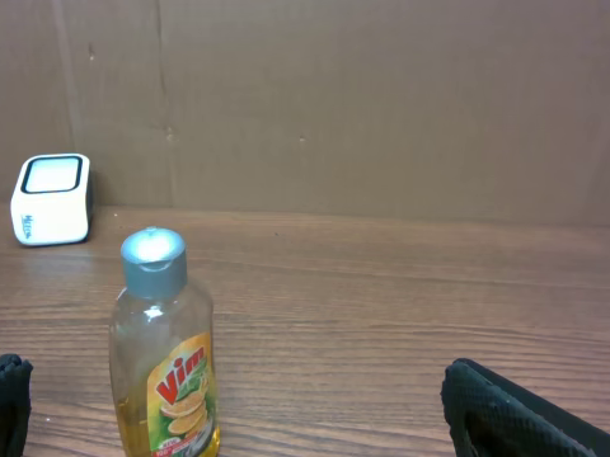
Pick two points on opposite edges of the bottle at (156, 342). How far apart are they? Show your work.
Real span ≈ 5.3 cm
Endpoints: (109, 345), (211, 340)
Apparent span = √((211 − 109)² + (345 − 340)²) = 102 px
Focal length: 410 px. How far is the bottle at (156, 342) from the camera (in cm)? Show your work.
Depth = focal length × real span / apparent span = 410 × 5.3 / 102 = 21.3 cm
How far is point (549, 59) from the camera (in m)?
0.508
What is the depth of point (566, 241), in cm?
55.6
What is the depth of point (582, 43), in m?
0.497
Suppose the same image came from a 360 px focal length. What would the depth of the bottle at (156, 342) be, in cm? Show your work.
Depth = focal length × real span / apparent span = 360 × 5.3 / 102 = 18.7 cm
